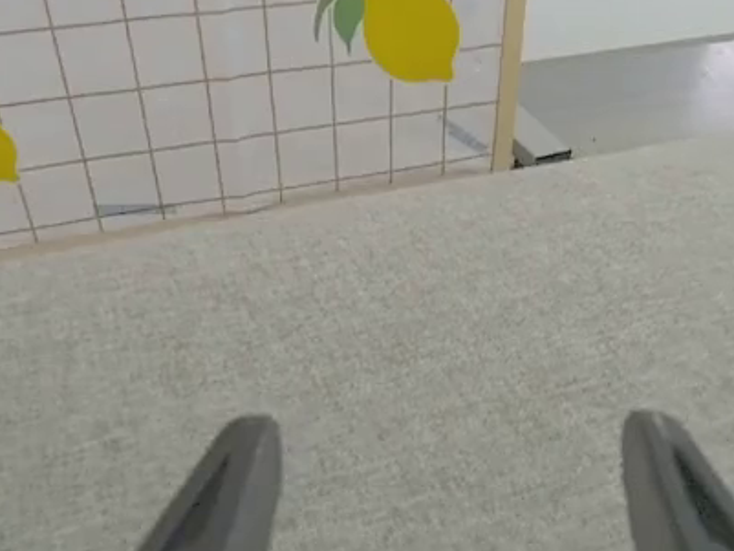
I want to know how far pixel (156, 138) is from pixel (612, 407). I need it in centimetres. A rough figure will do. 59 centimetres.
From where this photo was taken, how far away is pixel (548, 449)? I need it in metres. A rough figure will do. 0.14 metres.
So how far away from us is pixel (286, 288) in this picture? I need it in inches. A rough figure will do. 7 inches.
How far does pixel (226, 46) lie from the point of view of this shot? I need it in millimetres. 673 millimetres.
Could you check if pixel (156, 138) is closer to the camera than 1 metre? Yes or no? Yes.
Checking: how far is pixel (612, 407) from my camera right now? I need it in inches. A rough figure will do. 6 inches.
